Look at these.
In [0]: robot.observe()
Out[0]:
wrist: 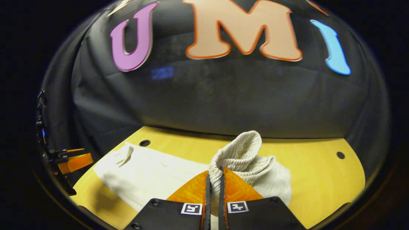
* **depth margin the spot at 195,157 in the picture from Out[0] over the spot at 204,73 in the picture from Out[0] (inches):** 3.0
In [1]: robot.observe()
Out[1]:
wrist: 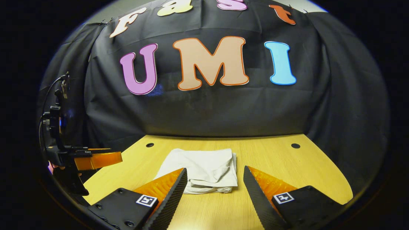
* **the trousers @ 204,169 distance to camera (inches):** 15.9
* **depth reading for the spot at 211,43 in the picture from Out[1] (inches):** 19.8
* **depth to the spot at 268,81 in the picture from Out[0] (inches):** 10.6
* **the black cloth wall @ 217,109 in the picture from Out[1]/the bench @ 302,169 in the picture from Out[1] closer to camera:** bench
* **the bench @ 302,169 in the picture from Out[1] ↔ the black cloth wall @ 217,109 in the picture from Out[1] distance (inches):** 21.7
